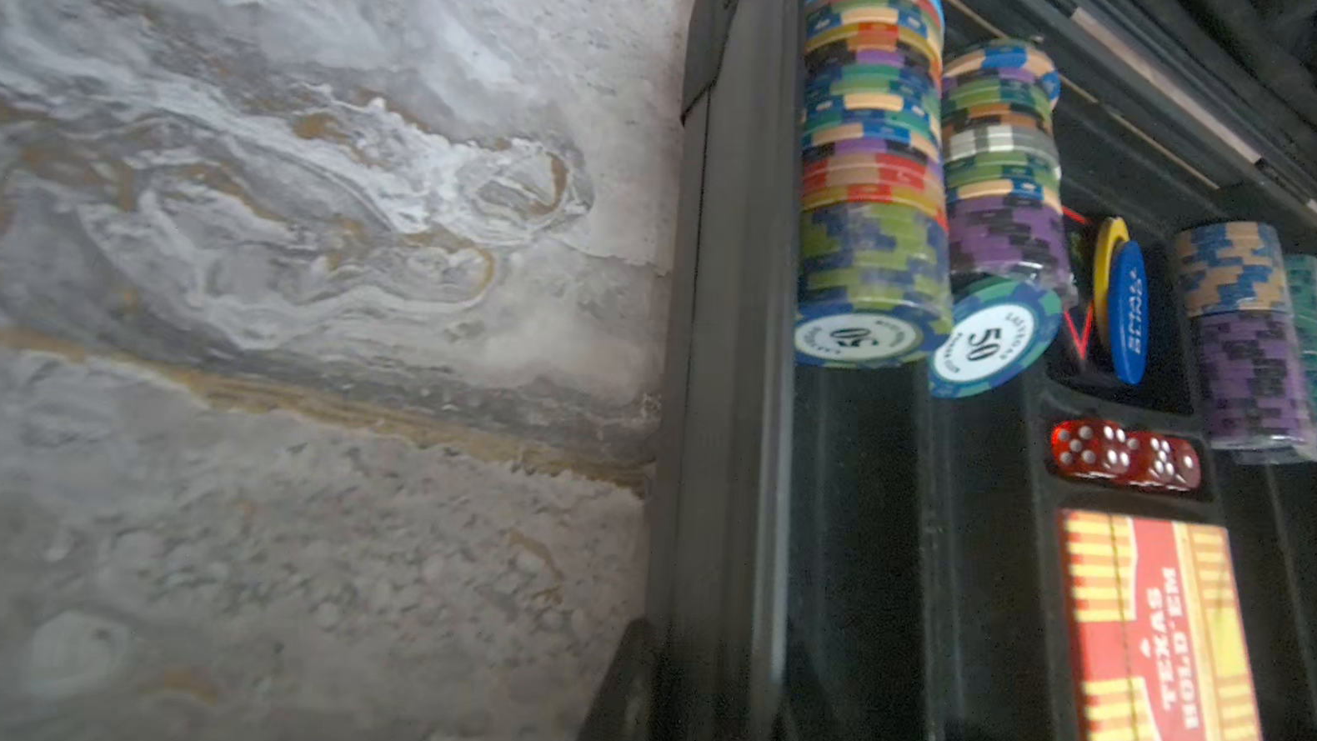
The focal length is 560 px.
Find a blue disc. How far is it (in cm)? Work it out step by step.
Pixel: (1127, 280)
Edges: (1128, 242), (1128, 383)
Size in pixels = 383 - 242 = 141 px
Physical size: about 4.6 cm
Distance from the camera = focal length * physical size / size in pixels = 560 * 4.6 / 141 = 18.3 cm
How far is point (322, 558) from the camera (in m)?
0.091
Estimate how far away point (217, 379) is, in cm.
9.0
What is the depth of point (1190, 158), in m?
0.187
